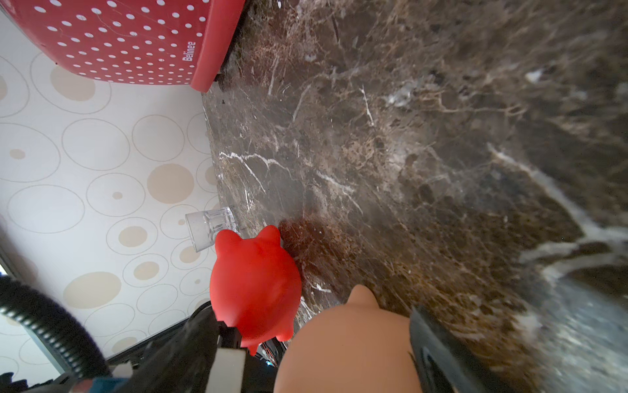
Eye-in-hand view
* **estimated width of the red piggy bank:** 9.9 centimeters
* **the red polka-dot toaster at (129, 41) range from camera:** 23.2 centimeters
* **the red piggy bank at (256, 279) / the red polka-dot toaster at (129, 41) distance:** 26.9 centimeters
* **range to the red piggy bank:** 23.1 centimeters
